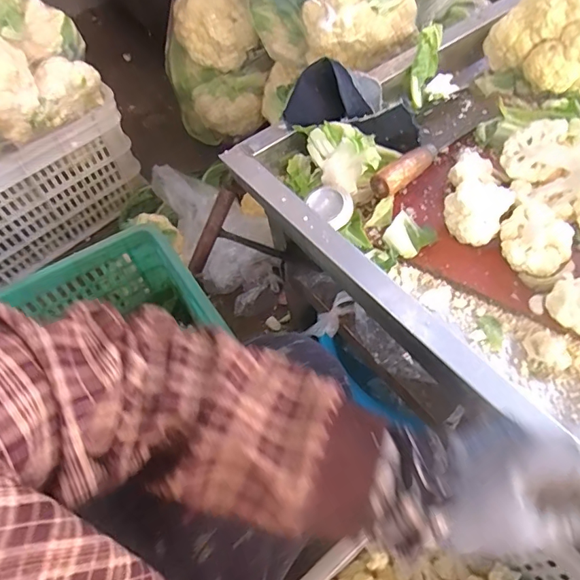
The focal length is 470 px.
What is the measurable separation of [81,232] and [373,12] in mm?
757

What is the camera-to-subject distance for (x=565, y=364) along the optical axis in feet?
1.473

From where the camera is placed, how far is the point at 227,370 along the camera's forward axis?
0.936 feet

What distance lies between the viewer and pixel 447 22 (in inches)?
32.61

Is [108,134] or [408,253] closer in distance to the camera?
[408,253]

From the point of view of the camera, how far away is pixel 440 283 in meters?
0.516

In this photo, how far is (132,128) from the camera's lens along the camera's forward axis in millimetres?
1221

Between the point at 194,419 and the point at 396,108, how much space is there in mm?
412

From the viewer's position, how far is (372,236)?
0.532 m

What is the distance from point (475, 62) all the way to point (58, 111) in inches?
27.08

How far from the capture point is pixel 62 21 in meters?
0.833

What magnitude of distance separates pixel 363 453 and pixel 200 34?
90.5 centimetres

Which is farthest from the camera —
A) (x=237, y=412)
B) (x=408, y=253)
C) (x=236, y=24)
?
(x=236, y=24)

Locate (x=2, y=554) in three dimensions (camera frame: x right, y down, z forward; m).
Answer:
(-0.106, 0.098, 0.179)

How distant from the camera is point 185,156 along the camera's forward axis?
3.989ft

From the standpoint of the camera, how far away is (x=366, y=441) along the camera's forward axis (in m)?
0.279

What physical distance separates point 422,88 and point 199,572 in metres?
0.617

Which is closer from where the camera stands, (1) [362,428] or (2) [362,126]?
(1) [362,428]

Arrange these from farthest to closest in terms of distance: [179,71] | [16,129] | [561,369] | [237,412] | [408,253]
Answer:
[179,71]
[16,129]
[408,253]
[561,369]
[237,412]

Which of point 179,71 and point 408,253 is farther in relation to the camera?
point 179,71

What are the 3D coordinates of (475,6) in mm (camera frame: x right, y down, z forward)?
(338, -516, 831)

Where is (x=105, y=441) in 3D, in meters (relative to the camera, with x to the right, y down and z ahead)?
(-0.106, 0.087, 0.275)

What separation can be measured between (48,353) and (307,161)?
17.05 inches
